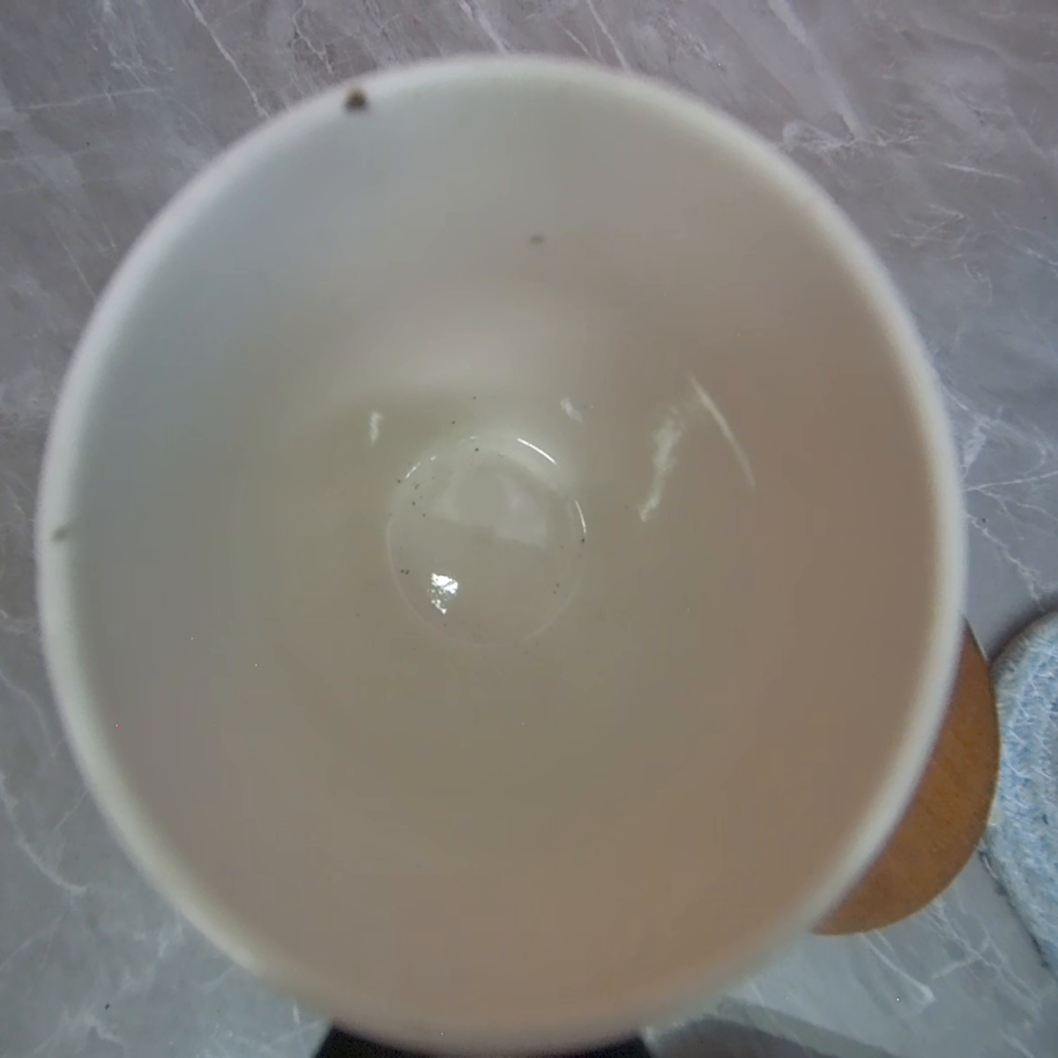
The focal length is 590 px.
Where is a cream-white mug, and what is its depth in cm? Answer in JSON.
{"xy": [498, 865], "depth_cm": 6.9}
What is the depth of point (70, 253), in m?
0.20
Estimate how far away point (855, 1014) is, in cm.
15.9
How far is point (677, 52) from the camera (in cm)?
23.1
